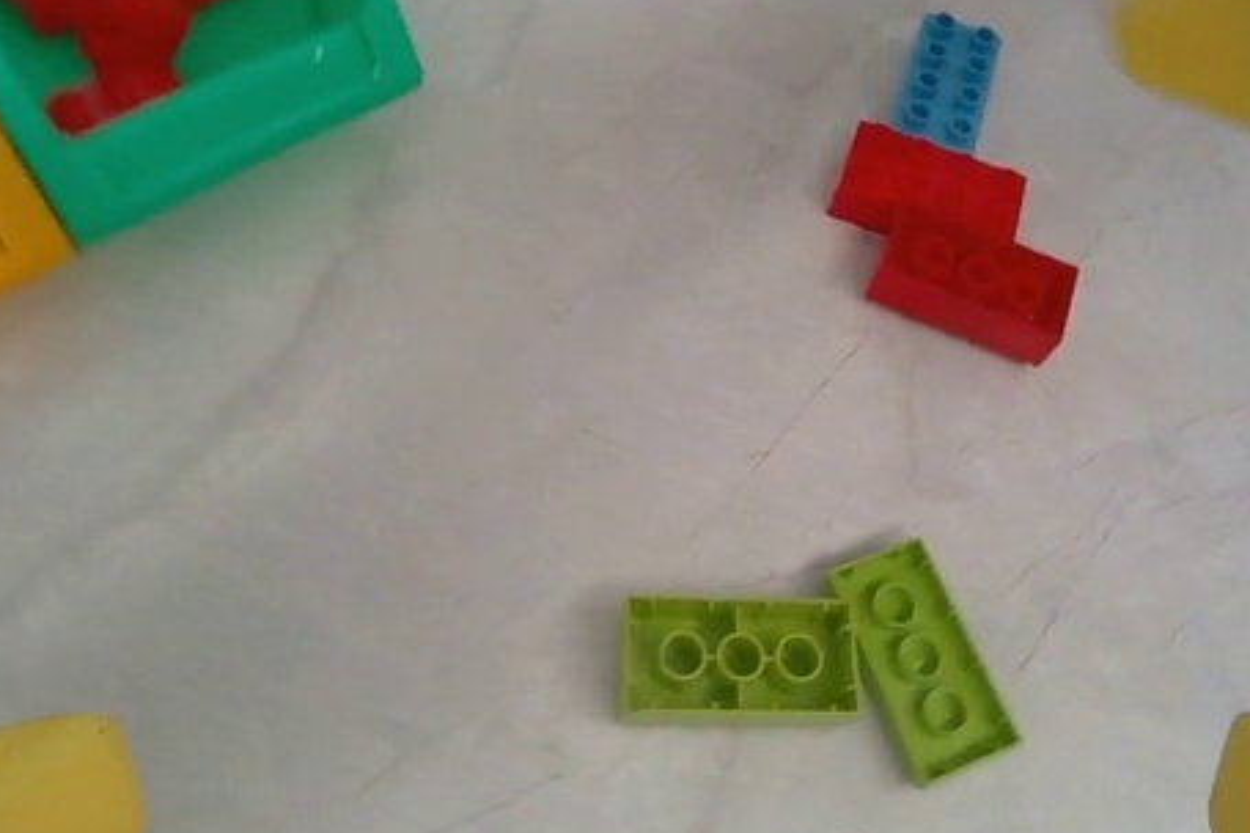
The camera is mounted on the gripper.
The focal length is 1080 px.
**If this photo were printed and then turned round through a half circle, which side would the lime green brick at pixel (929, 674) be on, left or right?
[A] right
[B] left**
[B]

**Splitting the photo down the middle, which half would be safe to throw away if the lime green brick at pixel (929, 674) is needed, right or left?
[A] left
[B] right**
[A]

